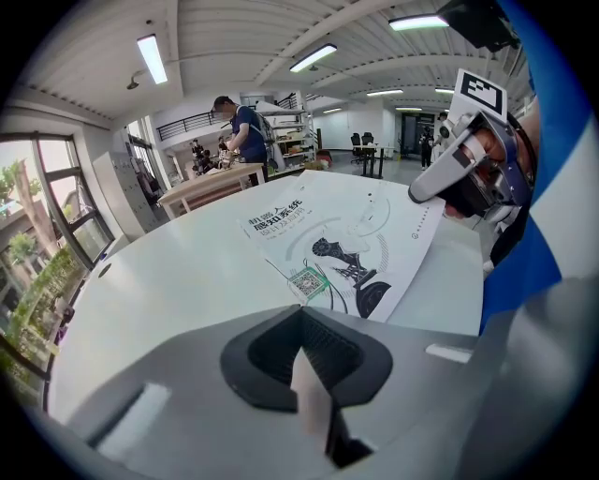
<question>what is the distance from camera to the point at (266, 148) minus the distance to the person at (238, 116)
[inches] Round it. Just the number.</question>
<answer>15</answer>
<question>what is the distance from camera to the point at (298, 230) minus the distance to the point at (374, 305)
[inches] Round it. Just the number.</question>
<answer>4</answer>
<question>what is the distance from camera to the point at (265, 132) minus the distance to the point at (226, 266)
[inches] Round it. Just the number.</question>
<answer>50</answer>
